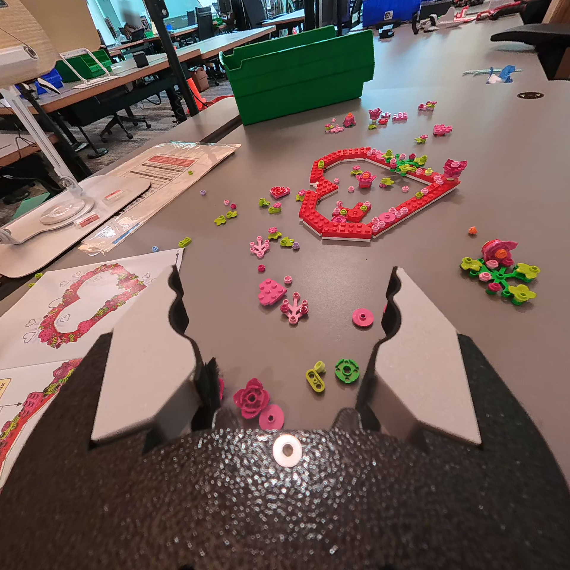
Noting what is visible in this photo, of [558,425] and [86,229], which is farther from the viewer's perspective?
[86,229]

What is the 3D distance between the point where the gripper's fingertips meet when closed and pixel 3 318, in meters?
0.292

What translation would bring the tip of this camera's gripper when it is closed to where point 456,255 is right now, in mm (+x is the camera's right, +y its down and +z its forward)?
(153, -11, 61)

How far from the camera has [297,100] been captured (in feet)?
1.629

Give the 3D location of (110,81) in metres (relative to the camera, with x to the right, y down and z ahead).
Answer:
(-0.950, -1.105, 1.300)

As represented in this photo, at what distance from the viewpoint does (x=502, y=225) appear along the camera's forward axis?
0.744ft

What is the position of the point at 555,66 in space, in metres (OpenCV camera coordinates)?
(0.739, -0.596, 0.654)

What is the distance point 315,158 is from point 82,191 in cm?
39.1

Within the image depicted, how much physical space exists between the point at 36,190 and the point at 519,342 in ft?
12.543

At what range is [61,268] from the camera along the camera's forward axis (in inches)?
11.30

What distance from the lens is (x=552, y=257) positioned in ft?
0.644

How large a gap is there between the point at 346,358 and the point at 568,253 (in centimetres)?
20.7

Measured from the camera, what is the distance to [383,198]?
0.925 ft

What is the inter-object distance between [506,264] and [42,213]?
56.7cm

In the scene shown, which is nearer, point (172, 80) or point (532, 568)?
point (532, 568)

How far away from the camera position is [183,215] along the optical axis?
1.060 ft

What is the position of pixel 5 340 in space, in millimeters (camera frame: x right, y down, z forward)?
(-253, 50, 216)

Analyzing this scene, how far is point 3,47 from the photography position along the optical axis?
283 mm

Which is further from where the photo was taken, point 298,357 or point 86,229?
point 86,229

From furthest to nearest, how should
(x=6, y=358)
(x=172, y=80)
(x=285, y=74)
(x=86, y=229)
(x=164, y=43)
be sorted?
(x=172, y=80) → (x=164, y=43) → (x=285, y=74) → (x=86, y=229) → (x=6, y=358)

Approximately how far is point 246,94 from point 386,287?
1.603 feet

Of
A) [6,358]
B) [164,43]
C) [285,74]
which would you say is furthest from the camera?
[164,43]

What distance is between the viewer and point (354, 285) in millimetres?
209

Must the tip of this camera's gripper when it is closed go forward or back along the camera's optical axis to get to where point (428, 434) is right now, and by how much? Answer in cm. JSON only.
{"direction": "back", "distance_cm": 9.6}

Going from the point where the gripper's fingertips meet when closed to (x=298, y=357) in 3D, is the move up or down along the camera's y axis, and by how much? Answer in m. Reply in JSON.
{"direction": "down", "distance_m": 0.068}

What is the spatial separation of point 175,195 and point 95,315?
0.211 metres

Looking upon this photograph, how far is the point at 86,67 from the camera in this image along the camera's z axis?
1455 millimetres
